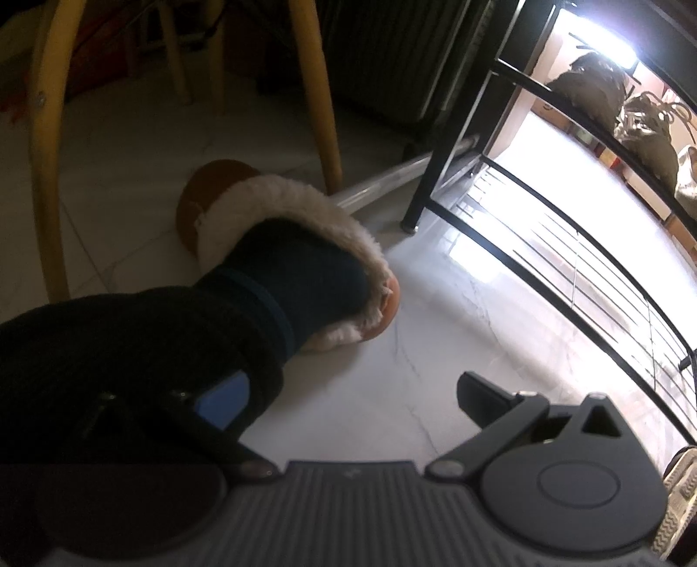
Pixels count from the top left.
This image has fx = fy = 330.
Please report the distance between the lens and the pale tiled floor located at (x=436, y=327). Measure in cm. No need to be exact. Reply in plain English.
Looks like 36 centimetres.
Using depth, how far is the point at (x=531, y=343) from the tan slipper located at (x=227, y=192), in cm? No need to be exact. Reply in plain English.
Around 40 centimetres, point to point.
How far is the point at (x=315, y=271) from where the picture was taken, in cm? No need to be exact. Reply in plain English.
About 24 centimetres from the camera.
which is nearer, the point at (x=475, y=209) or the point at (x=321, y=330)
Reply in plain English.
It's the point at (x=321, y=330).
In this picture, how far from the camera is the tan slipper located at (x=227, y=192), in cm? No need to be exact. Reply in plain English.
It's about 24 centimetres away.
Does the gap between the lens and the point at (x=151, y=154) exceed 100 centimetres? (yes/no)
No.
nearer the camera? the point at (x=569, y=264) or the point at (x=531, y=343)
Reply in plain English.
The closer one is the point at (x=531, y=343).
